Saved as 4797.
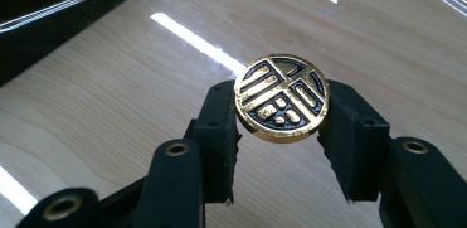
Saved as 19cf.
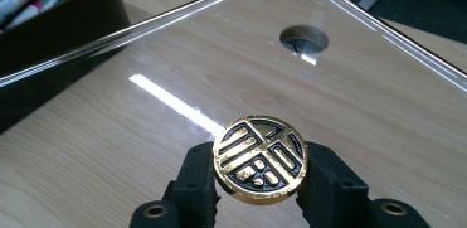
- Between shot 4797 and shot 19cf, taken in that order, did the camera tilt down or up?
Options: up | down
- up
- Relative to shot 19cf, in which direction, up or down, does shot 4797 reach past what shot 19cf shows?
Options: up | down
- down
